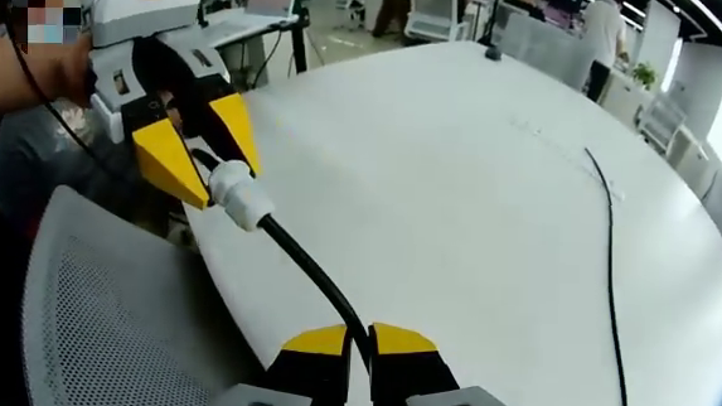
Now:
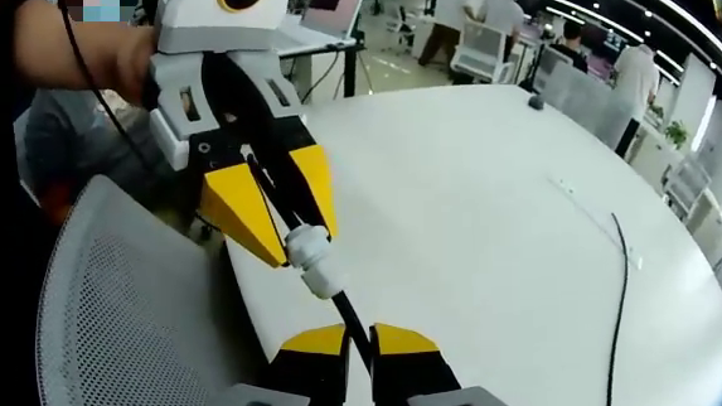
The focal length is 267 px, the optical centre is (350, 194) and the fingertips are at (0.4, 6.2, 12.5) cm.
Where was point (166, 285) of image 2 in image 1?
[143, 285]
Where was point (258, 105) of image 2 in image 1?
[183, 71]
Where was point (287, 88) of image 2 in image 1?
[211, 54]
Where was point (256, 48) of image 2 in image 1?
[179, 25]
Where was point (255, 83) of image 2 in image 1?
[180, 55]
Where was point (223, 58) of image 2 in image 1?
[151, 40]
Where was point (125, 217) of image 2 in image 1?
[93, 222]
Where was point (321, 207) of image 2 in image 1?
[241, 145]
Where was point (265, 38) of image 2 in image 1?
[185, 15]
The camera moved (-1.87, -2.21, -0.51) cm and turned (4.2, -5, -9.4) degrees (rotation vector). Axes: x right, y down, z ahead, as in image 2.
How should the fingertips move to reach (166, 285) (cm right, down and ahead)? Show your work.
Match in image 1: (143, 285)
Lens distortion: too large to triangulate
Depth by eye ≈ 20.8 cm
Right of the camera ≈ -18.2 cm
Down from the camera ≈ 9.0 cm
Offset = (right, down, depth) − fingertips = (-18.2, 9.0, 20.8) − (0.4, 6.2, 12.5) = (-18.6, 2.8, 8.3) cm
Would the fingertips close on that exact spot? no
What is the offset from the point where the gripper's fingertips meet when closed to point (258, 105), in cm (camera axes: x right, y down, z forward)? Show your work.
Match in image 1: (183, 71)
Lens distortion: too large to triangulate
Depth by eye ≈ 14.7 cm
Right of the camera ≈ -5.5 cm
Down from the camera ≈ -5.4 cm
Offset = (right, down, depth) − fingertips = (-5.5, -5.4, 14.7) − (0.4, 6.2, 12.5) = (-5.9, -11.6, 2.2) cm
Would the fingertips close on that exact spot? no
